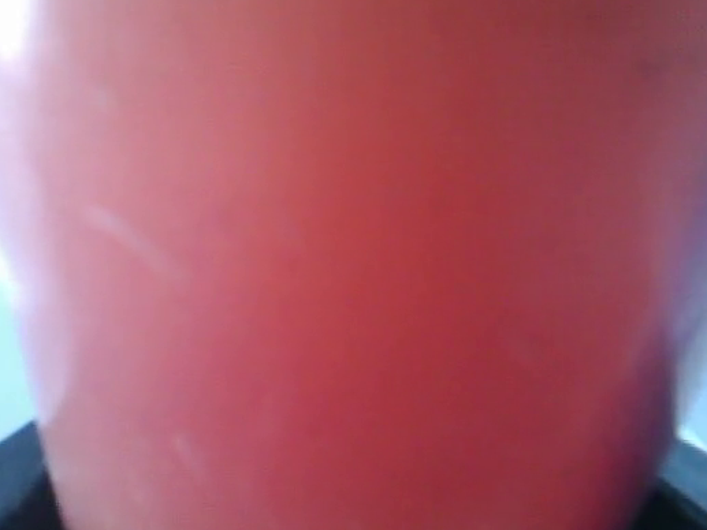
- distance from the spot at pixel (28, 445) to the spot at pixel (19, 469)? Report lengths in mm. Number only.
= 8
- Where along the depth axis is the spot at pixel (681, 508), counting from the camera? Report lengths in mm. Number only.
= 76
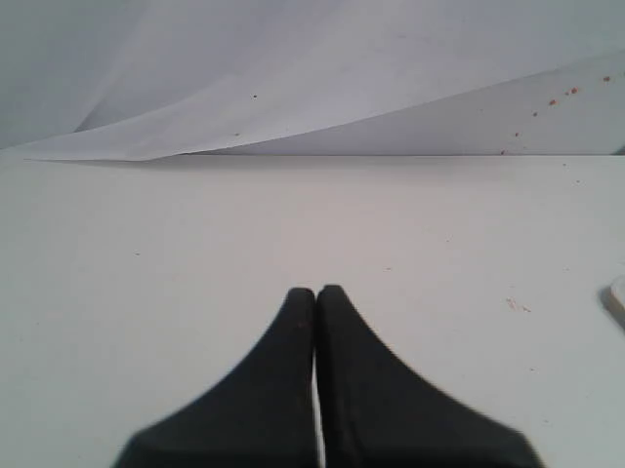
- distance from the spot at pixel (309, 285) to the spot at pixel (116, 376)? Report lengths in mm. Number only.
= 155
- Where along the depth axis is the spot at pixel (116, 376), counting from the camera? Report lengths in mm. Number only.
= 302
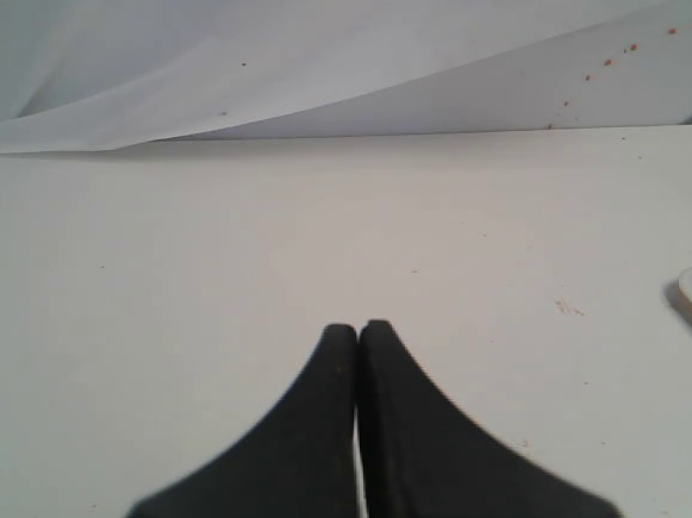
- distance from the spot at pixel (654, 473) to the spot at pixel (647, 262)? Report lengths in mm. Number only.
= 197
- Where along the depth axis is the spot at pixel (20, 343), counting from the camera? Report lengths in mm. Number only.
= 350
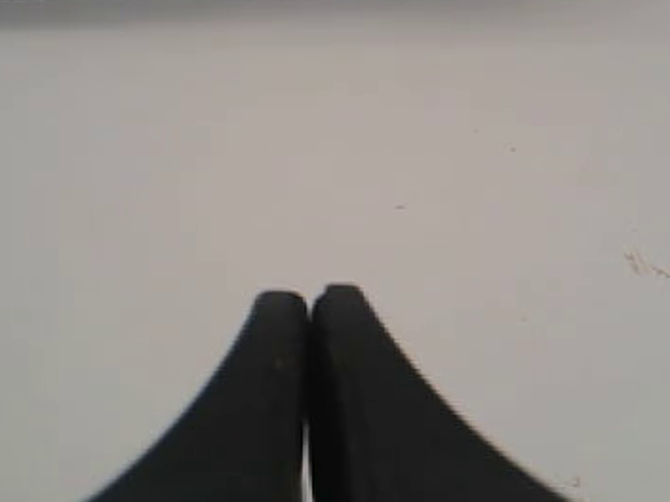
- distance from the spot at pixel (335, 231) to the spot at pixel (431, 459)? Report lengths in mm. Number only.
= 323
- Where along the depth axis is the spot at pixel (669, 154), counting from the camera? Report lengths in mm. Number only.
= 470
